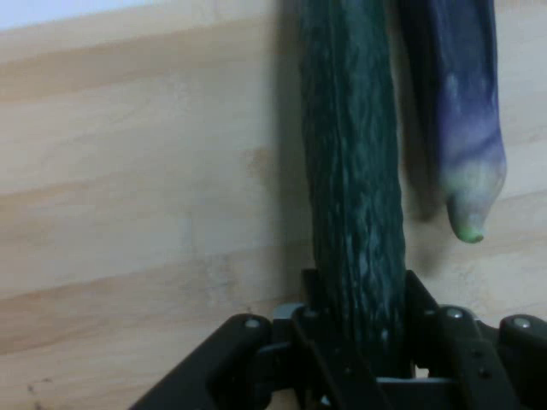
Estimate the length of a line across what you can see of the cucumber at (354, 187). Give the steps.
True size ≈ 2.8 cm
Opposite edges: (310, 190), (398, 185)
Size in pixels = sqrt((398 - 310)^2 + (190 - 185)^2) = 88 px
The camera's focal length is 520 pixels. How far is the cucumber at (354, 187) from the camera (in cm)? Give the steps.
Distance = focal length * true size / size in pixels = 520 * 2.8 / 88 = 16.5 cm
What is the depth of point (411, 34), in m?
0.242
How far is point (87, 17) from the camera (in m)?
0.271
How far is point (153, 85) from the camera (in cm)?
25.6
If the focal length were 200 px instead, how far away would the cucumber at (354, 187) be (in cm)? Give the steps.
Distance = focal length * true size / size in pixels = 200 * 2.8 / 88 = 6.4 cm
